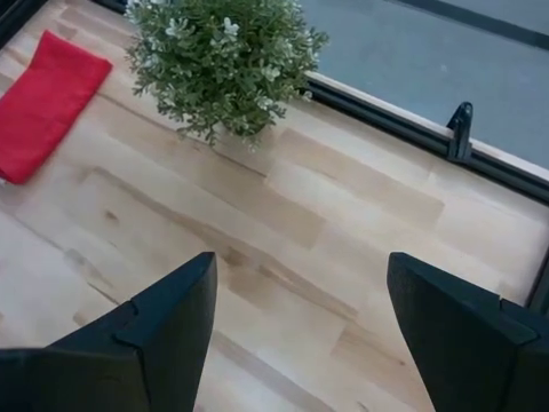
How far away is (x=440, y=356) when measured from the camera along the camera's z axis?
0.081 meters

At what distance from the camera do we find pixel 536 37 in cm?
157.3

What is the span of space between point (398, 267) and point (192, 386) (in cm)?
6.0

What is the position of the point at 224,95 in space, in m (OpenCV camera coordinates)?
(-0.048, -0.106, 0.359)

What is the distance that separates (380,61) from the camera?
1.592 meters

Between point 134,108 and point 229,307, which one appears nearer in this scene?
point 229,307

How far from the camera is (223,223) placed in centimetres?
47.1

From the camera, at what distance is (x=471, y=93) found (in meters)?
1.501

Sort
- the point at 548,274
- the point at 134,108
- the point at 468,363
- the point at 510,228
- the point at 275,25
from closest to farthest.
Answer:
the point at 468,363, the point at 275,25, the point at 548,274, the point at 510,228, the point at 134,108

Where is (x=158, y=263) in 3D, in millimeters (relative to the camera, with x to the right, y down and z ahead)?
(-144, 72, 462)

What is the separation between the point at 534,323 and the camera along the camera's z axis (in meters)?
0.065

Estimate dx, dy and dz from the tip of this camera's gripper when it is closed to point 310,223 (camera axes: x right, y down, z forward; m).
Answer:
(0.033, 0.003, 0.349)

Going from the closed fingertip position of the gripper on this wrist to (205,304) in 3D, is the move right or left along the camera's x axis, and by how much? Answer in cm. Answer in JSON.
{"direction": "left", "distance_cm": 2.8}

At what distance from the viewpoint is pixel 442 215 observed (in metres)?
0.442

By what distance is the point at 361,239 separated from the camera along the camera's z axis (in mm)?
444

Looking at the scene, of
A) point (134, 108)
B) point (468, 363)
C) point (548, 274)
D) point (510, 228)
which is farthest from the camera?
point (134, 108)

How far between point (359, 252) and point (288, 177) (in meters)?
0.130

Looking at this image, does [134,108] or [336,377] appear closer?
[336,377]

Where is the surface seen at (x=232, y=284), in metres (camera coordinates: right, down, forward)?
(-0.050, 0.093, 0.443)

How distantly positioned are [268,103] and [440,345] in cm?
30.4

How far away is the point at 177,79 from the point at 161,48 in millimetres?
30

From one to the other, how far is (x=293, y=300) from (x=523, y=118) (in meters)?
1.469

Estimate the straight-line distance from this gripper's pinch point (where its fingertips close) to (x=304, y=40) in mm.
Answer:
317

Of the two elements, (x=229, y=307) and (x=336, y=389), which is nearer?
(x=336, y=389)

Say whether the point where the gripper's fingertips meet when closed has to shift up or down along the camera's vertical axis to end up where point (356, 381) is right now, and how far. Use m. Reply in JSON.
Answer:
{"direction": "down", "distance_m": 0.168}

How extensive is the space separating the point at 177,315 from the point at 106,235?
46.0 centimetres

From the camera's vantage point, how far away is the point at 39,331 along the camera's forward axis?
45.1 cm
